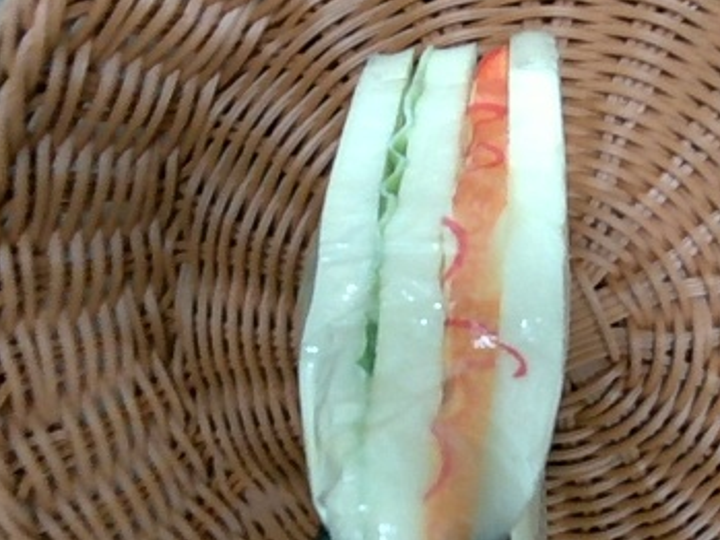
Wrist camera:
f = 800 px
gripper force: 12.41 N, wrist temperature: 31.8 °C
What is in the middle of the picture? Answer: It is a sandwich in clear wrapping.
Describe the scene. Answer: A plastic-wrapped sandwich with white bread sits in a brown woven wicker basket. Green and orange-red fillings show between the bread slices, along with some thin red squiggly marks. The basket's weave fills the rest of the view.
hey which is further back, the sandwich seen at (438, 386) or the surface at (688, 87)
Use a full sentence. Answer: Between the sandwich seen at (438, 386) and the surface at (688, 87), the one lying at greater depth is the surface at (688, 87).
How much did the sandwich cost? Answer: Can't tell from the photo.
Distance, the sandwich seen at (438, 386) to the surface at (650, 423)? In centimeters, please. Use a full sentence. Answer: The sandwich seen at (438, 386) and the surface at (650, 423) are 10.0cm apart.
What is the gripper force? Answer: 12.41 N
